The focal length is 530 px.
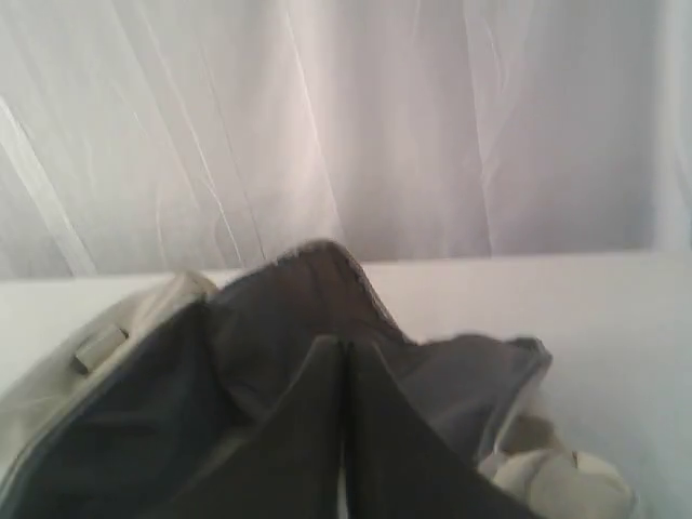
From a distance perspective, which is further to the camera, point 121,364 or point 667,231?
point 667,231

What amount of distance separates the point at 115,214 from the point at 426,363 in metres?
0.738

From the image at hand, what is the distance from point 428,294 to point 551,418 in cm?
26.0

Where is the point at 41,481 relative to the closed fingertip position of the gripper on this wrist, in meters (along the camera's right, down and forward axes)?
(-0.204, 0.133, 0.243)

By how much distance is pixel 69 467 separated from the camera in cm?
37.4

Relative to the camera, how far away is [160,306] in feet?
1.579

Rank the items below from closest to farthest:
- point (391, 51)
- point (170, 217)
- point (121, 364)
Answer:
point (121, 364)
point (391, 51)
point (170, 217)

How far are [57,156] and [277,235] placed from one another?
40.9 centimetres

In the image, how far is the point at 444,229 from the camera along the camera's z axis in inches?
35.49

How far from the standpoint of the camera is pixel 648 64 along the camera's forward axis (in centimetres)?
72.7

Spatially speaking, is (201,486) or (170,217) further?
(170,217)

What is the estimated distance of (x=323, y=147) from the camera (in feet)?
2.818

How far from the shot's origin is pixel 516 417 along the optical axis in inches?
15.18

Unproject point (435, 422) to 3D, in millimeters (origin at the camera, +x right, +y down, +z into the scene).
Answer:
(67, 136, 394)

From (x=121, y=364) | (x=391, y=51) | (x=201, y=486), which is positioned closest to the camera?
(x=201, y=486)

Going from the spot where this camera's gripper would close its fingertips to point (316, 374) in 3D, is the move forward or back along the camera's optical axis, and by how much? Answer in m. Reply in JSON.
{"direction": "back", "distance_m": 0.024}

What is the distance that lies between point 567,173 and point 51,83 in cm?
83.3

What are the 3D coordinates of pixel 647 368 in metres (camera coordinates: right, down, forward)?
(0.326, 0.141, 0.579)

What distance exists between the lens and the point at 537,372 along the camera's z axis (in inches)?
16.19

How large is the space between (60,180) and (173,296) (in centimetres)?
62.7

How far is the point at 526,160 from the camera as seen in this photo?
2.696 ft

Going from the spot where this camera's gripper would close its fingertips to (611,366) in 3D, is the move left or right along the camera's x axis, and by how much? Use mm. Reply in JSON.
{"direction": "right", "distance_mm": 294}

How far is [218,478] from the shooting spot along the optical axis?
0.216 feet

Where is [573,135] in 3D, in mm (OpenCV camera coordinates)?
(338, -150, 793)

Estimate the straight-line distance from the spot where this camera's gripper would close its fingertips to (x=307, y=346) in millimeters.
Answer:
442

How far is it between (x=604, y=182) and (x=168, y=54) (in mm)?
694

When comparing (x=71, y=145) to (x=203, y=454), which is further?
(x=71, y=145)
